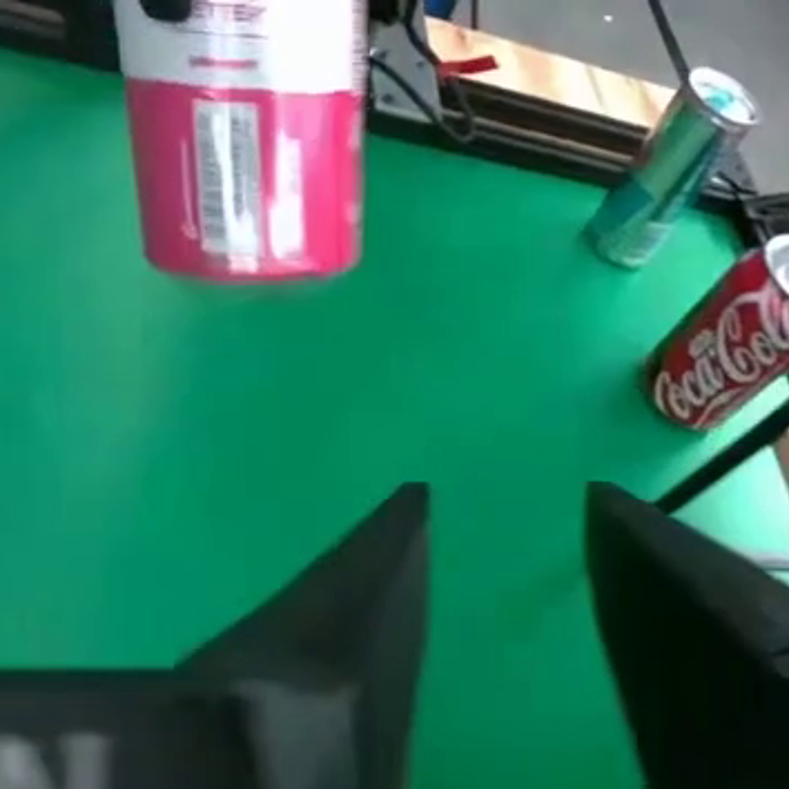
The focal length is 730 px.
<question>What's the horizontal offset of the red Coca-Cola can near (x=758, y=322) from the tool tip in this view? In inches, please. Round it.</question>
<answer>right by 6</answer>
<question>In this image, is the slim blue-tabbed can near (x=709, y=119) less than 6.7 in from the tips of the fingers? Reply YES or NO.</question>
<answer>NO</answer>
<question>how far till the fingertips are even with the red Coca-Cola can near (x=758, y=322)
In inches, please. Round it. Just the number.</question>
<answer>11</answer>
